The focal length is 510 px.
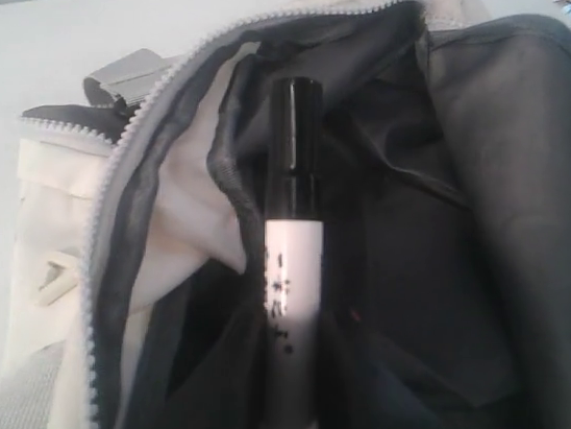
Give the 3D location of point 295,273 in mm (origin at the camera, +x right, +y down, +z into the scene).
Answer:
(2, 12, 104)

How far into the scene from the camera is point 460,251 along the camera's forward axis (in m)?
0.244

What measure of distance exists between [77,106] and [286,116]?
6.47 inches

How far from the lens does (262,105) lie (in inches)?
7.89

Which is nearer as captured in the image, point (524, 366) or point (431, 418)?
point (431, 418)

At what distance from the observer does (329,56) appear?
23.0 centimetres

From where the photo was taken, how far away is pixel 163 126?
6.95 inches

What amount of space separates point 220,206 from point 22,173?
0.356 ft

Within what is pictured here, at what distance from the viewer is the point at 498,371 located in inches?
8.26

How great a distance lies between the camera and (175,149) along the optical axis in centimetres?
17.7

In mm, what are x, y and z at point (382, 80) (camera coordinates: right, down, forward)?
(53, -73, 279)

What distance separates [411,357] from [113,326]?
0.131 meters

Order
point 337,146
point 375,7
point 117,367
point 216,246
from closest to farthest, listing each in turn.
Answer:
point 117,367 < point 216,246 < point 375,7 < point 337,146

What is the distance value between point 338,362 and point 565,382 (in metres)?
0.132

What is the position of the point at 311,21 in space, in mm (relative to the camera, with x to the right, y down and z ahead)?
(11, -82, 216)

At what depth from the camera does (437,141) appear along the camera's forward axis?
0.906 feet

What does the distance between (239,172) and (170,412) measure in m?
0.110

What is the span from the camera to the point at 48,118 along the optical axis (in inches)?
8.92

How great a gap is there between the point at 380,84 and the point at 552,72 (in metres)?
0.086

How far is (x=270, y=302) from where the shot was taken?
10.6 cm

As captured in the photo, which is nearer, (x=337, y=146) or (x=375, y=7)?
(x=375, y=7)

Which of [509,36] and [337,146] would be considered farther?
[337,146]

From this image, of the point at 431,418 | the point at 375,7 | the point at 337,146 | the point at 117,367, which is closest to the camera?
the point at 431,418
